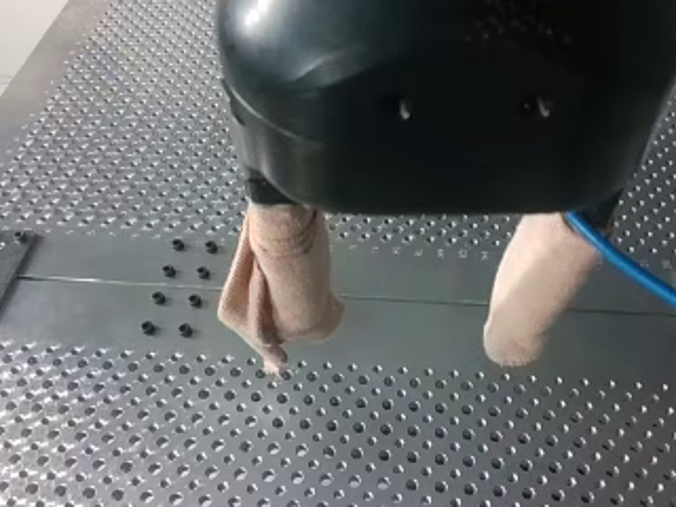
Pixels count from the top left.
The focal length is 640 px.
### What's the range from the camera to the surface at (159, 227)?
roughly 61.8 cm

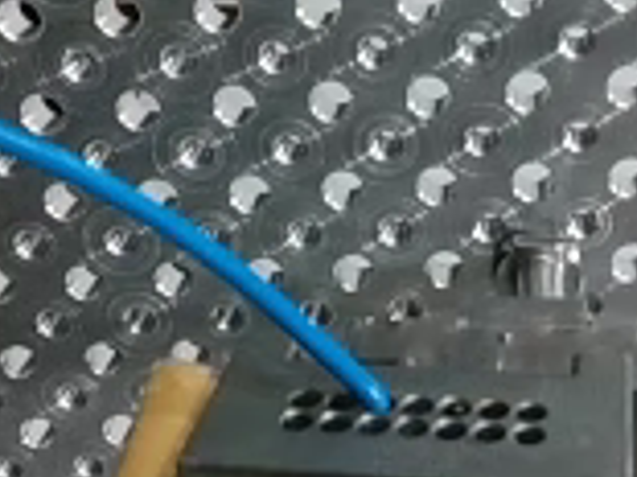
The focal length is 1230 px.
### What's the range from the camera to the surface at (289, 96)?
roughly 25.2 cm

